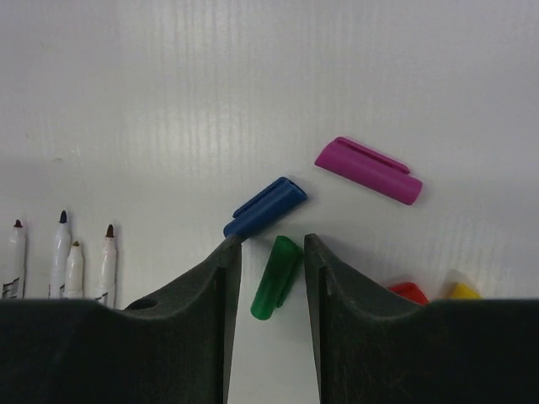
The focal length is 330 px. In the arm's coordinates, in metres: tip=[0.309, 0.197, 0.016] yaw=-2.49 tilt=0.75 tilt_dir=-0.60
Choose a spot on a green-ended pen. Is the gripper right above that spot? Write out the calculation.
Green-ended pen: pixel (281, 269)
Spot straight below the gripper: (272, 241)
Error right in the image ~ 0.005 m
Error up in the image ~ -0.011 m
Image right, in the arm's axes = (cos(yaw), sin(yaw)) = (cos(-2.49), sin(-2.49)) = (-0.795, -0.606)
Image up, in the arm's axes = (-sin(yaw), cos(yaw)) = (0.606, -0.795)
Move = error right * image right + error up * image up = 0.005 * (-0.795, -0.606) + (-0.011) * (0.606, -0.795) = (-0.011, 0.006) m
New position = tip + move = (0.309, 0.197) + (-0.011, 0.006) = (0.298, 0.203) m
Distance to move = sqrt((-0.011)**2 + 0.006**2) = 0.013 m
Lined up (within 0.02 m)? 0.013 < 0.02, so yes
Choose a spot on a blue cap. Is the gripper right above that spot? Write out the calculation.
Blue cap: pixel (283, 195)
Spot straight below the gripper: (272, 241)
Error right in the image ~ 0.006 m
Error up in the image ~ 0.022 m
Image right, in the arm's axes = (cos(yaw), sin(yaw)) = (cos(-2.49), sin(-2.49)) = (-0.795, -0.606)
Image up, in the arm's axes = (-sin(yaw), cos(yaw)) = (0.606, -0.795)
Move = error right * image right + error up * image up = 0.006 * (-0.795, -0.606) + 0.022 * (0.606, -0.795) = (0.009, -0.021) m
New position = tip + move = (0.309, 0.197) + (0.009, -0.021) = (0.318, 0.176) m
Distance to move = sqrt(0.009**2 + (-0.021)**2) = 0.023 m
Lined up (within 0.02 m)? 0.023 >= 0.02, so no
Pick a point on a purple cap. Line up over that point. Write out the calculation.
Purple cap: pixel (343, 157)
Spot straight below the gripper: (272, 241)
Error right in the image ~ 0.031 m
Error up in the image ~ 0.038 m
Image right, in the arm's axes = (cos(yaw), sin(yaw)) = (cos(-2.49), sin(-2.49)) = (-0.795, -0.606)
Image up, in the arm's axes = (-sin(yaw), cos(yaw)) = (0.606, -0.795)
Move = error right * image right + error up * image up = 0.031 * (-0.795, -0.606) + 0.038 * (0.606, -0.795) = (-0.002, -0.049) m
New position = tip + move = (0.309, 0.197) + (-0.002, -0.049) = (0.307, 0.148) m
Distance to move = sqrt((-0.002)**2 + (-0.049)**2) = 0.049 m
Lined up to begin with (within 0.02 m)? 0.049 >= 0.02, so no
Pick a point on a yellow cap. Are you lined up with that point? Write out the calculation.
Yellow cap: pixel (461, 292)
Spot straight below the gripper: (272, 241)
Error right in the image ~ 0.079 m
Error up in the image ~ -0.016 m
Image right, in the arm's axes = (cos(yaw), sin(yaw)) = (cos(-2.49), sin(-2.49)) = (-0.795, -0.606)
Image up, in the arm's axes = (-sin(yaw), cos(yaw)) = (0.606, -0.795)
Move = error right * image right + error up * image up = 0.079 * (-0.795, -0.606) + (-0.016) * (0.606, -0.795) = (-0.073, -0.035) m
New position = tip + move = (0.309, 0.197) + (-0.073, -0.035) = (0.236, 0.162) m
Distance to move = sqrt((-0.073)**2 + (-0.035)**2) = 0.081 m
Lined up (within 0.02 m)? 0.081 >= 0.02, so no
